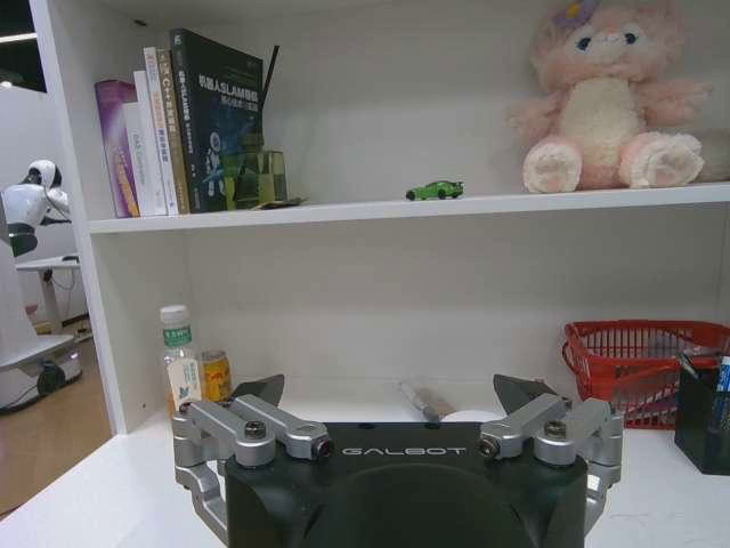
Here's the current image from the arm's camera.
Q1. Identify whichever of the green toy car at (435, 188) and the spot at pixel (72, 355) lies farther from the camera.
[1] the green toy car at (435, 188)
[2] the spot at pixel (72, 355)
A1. [2] the spot at pixel (72, 355)

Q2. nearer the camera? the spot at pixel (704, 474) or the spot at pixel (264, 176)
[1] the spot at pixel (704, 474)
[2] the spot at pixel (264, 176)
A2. [1] the spot at pixel (704, 474)

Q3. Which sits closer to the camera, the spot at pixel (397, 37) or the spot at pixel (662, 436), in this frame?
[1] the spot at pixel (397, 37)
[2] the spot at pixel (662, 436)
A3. [2] the spot at pixel (662, 436)

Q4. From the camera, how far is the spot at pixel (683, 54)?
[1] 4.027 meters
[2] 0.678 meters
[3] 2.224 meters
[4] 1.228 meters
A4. [2] 0.678 meters

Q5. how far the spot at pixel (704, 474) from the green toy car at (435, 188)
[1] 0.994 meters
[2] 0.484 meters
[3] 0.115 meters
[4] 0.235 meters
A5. [2] 0.484 meters

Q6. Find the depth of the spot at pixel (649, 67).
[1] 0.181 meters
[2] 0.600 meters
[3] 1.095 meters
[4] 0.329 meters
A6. [2] 0.600 meters

